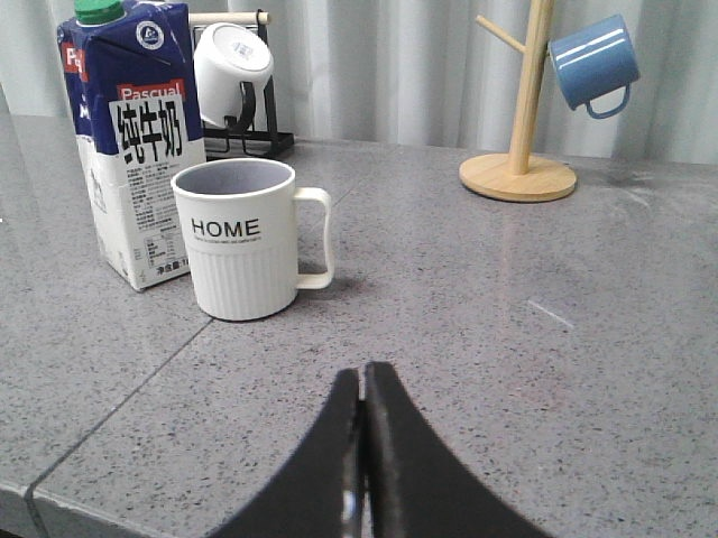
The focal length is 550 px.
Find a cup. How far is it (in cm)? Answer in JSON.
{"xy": [236, 202], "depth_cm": 34.5}
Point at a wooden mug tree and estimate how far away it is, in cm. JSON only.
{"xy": [514, 176], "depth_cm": 61.8}
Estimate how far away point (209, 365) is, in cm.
35.3
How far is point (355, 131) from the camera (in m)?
0.839
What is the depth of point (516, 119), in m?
0.600
